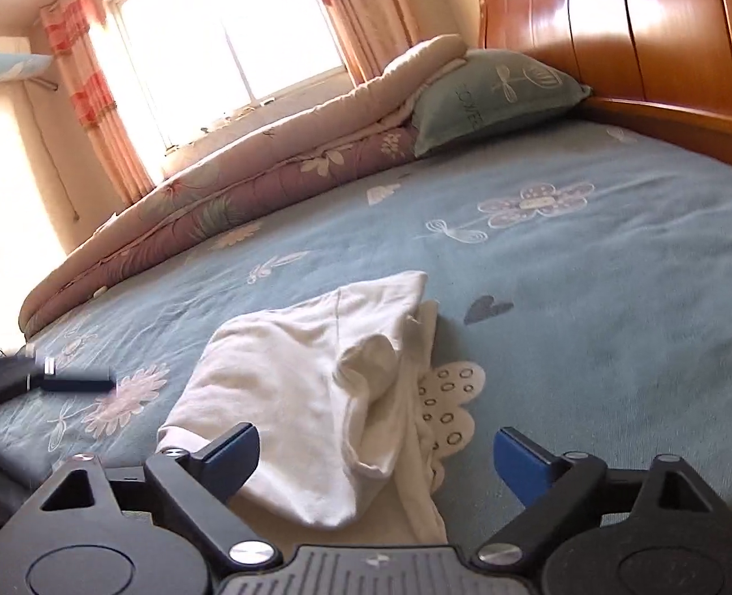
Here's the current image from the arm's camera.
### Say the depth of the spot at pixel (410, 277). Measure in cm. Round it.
That's 35 centimeters.

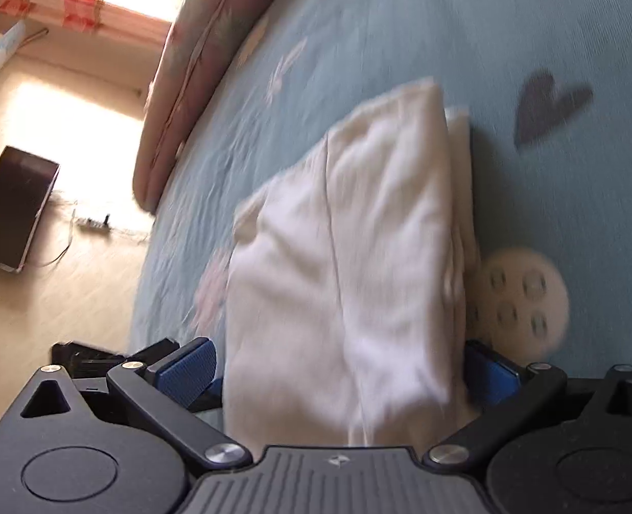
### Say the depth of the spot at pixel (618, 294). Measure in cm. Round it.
That's 9 centimeters.

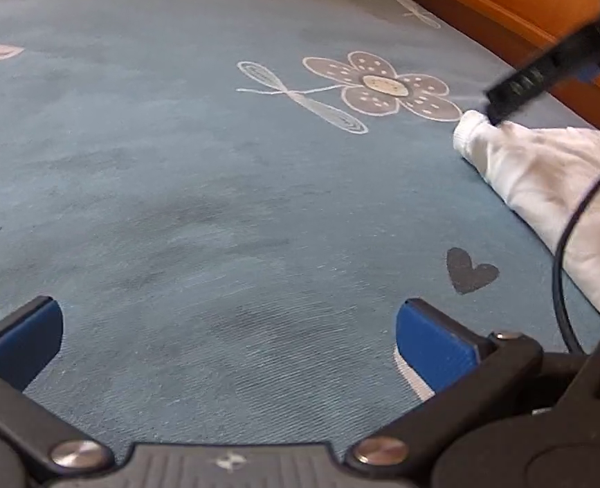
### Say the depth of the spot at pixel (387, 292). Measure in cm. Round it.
That's 28 centimeters.

